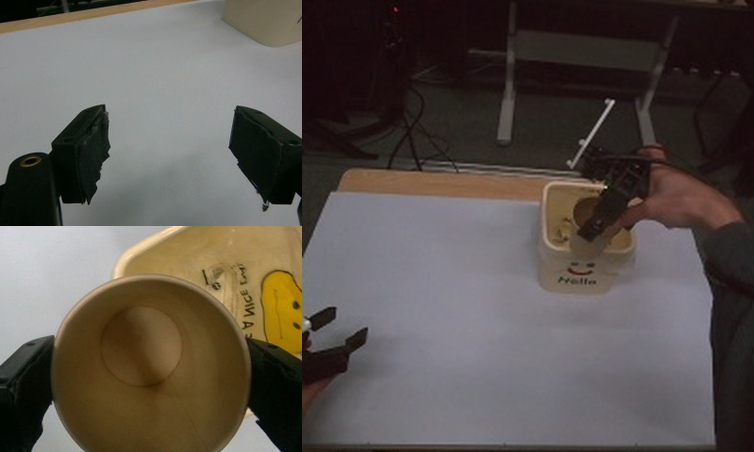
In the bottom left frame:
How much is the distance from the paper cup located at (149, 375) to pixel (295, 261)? 166 mm
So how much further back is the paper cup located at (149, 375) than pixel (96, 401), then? 54 mm
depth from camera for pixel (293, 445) 76 mm
